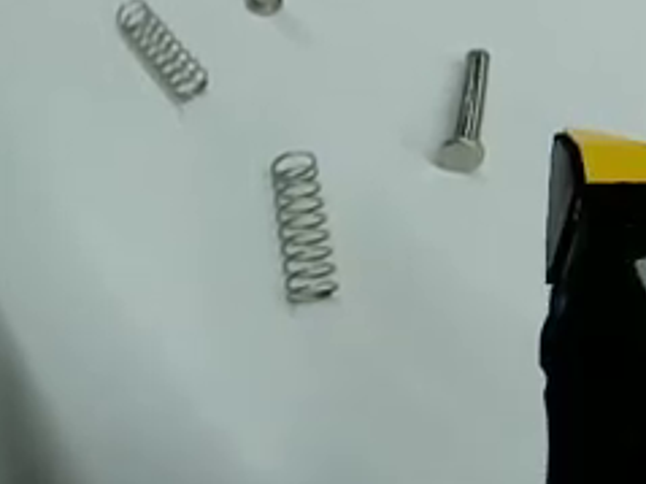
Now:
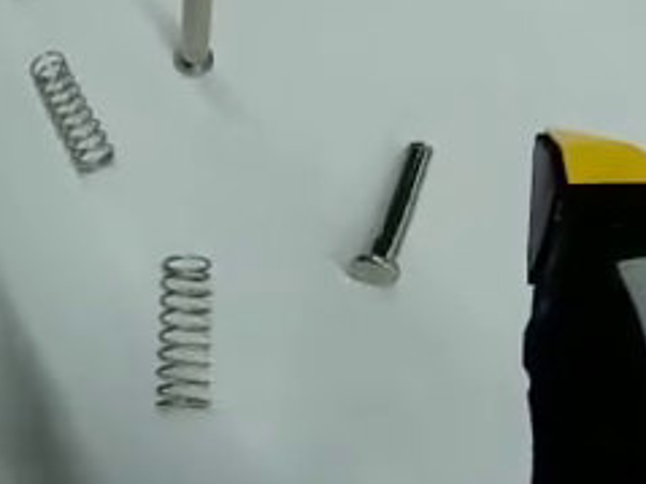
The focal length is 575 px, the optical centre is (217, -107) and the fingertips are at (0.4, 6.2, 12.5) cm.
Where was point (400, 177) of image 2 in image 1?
[465, 79]
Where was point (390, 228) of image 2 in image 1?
[467, 117]
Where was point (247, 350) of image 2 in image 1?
[354, 244]
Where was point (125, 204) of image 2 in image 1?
[223, 123]
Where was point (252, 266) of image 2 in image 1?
[349, 164]
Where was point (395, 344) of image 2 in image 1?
[487, 221]
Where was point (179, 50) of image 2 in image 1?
out of view
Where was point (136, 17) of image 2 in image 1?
out of view
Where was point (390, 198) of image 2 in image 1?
[459, 98]
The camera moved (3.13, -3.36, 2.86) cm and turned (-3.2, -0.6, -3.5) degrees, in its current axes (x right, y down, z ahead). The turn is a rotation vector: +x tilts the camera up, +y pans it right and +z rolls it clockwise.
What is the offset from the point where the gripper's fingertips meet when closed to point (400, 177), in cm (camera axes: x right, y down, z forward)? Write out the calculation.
Match in image 1: (465, 79)
Lens distortion: too large to triangulate
Depth ≈ 18.4 cm
Right of the camera ≈ 6.7 cm
Down from the camera ≈ 10.4 cm
Offset = (right, down, depth) - fingertips = (6.7, 10.4, 18.4) - (0.4, 6.2, 12.5) = (6.3, 4.2, 5.9) cm
If I closed now, would that point be between the fingertips? no
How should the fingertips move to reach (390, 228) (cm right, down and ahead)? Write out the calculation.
Match in image 1: (467, 117)
Lens distortion: too large to triangulate
Depth ≈ 16.2 cm
Right of the camera ≈ 5.8 cm
Down from the camera ≈ 11.2 cm
Offset = (right, down, depth) - fingertips = (5.8, 11.2, 16.2) - (0.4, 6.2, 12.5) = (5.4, 5.0, 3.7) cm
If I closed now, would that point be between the fingertips? no
